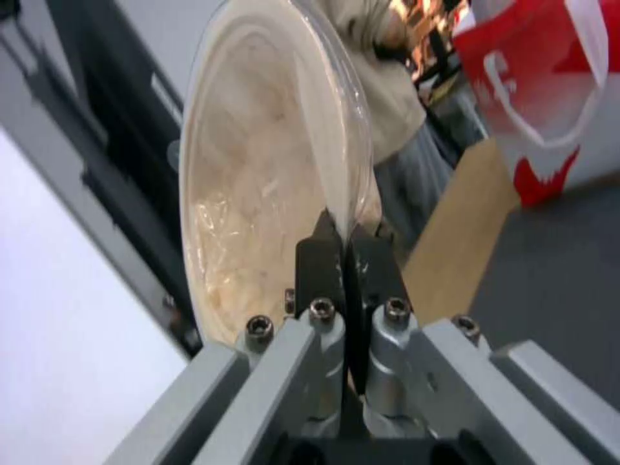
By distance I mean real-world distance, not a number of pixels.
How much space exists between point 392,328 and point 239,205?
0.144m

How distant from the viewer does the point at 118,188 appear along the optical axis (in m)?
0.664

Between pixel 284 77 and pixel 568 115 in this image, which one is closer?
pixel 284 77

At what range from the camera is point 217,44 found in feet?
0.570

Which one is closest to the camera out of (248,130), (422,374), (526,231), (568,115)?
(422,374)

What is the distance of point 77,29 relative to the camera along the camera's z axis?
0.600m

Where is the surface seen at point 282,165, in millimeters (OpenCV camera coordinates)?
(-17, -31, 196)

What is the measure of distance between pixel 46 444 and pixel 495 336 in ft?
2.282

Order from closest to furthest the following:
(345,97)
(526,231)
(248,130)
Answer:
(345,97) → (248,130) → (526,231)

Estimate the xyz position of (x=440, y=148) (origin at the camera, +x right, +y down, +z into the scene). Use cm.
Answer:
(53.0, -25.5, 127.3)

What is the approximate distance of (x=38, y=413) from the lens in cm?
47.2

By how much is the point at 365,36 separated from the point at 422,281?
0.682 meters

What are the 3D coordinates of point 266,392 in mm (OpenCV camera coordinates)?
(-10, 27, 71)

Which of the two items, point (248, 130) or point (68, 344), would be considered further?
point (68, 344)

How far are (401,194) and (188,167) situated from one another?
1151 millimetres

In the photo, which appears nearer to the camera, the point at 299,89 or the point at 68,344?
the point at 299,89

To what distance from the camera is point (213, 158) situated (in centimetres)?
20.9

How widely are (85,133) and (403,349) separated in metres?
0.753

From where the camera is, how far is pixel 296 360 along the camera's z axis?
79 mm

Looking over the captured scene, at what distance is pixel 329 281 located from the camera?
110 millimetres

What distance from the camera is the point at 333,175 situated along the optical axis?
0.138 meters

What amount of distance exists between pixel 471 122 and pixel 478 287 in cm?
131.8

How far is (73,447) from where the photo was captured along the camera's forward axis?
485 millimetres
